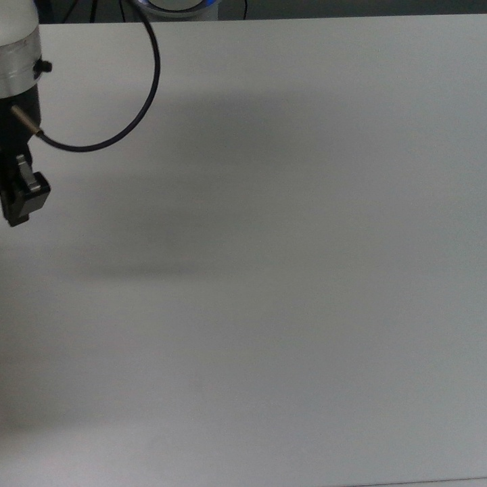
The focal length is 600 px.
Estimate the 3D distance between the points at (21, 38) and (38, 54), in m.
0.029
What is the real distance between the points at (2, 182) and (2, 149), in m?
0.043
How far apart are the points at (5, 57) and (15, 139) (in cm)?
8.6
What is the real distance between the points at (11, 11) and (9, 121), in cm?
10.0
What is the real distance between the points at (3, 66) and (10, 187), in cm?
15.1
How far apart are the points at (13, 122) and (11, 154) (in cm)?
3.4
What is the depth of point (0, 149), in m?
0.558
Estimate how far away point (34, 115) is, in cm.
54.3
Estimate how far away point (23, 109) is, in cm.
52.4
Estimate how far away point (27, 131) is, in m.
0.543
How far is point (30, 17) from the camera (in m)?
0.476
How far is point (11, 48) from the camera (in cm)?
47.0
